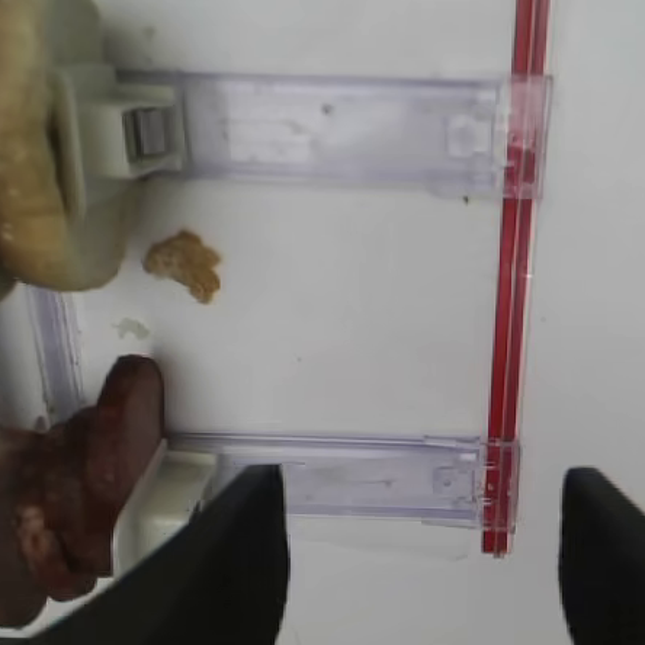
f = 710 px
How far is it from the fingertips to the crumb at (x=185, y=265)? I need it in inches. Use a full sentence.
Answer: The separation between the fingertips and the crumb at (x=185, y=265) measures 6 inches.
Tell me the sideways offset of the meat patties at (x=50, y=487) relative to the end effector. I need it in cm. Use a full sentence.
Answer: Laterally, the meat patties at (x=50, y=487) lies away from the gripper tips by 12 centimeters to the left.
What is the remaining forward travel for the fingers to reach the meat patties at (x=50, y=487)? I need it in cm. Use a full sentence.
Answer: Looking down the gripper's axis, the fingertips are behind the meat patties at (x=50, y=487) by 9 centimeters.
